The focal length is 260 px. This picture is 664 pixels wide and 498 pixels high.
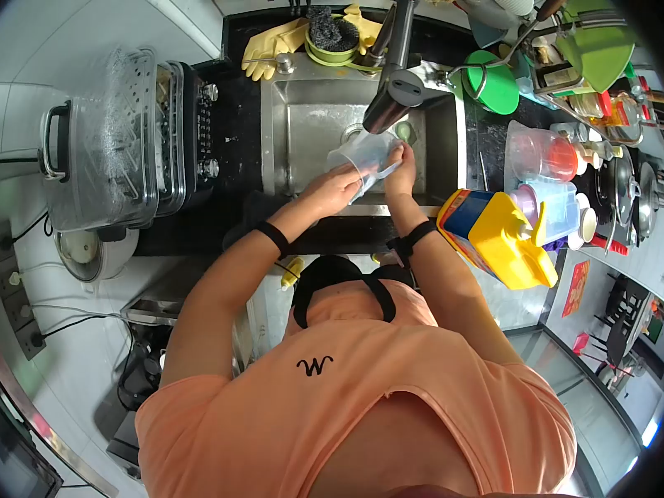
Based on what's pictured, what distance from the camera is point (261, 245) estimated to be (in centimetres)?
38.7

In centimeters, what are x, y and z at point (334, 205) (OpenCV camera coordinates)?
(0.5, -7.7, 44.7)

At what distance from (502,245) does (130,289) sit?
110.0cm

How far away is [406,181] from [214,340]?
424mm

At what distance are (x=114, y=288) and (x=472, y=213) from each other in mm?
1062

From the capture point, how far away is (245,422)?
16.4cm

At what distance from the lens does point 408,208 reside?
43.2cm

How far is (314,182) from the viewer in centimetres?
46.1

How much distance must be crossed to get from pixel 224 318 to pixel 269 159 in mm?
370

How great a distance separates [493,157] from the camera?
0.560 meters

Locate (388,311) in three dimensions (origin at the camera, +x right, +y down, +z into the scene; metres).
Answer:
(0.096, 0.104, 0.411)

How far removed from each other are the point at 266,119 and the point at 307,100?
234 mm

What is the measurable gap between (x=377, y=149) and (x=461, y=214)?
0.735 ft

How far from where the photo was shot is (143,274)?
0.835 meters

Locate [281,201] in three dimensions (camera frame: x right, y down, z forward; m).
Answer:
(-0.115, -0.110, 0.570)

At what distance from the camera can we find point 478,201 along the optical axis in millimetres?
434

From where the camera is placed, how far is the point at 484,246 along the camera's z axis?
390 millimetres

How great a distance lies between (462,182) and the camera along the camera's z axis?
570 mm
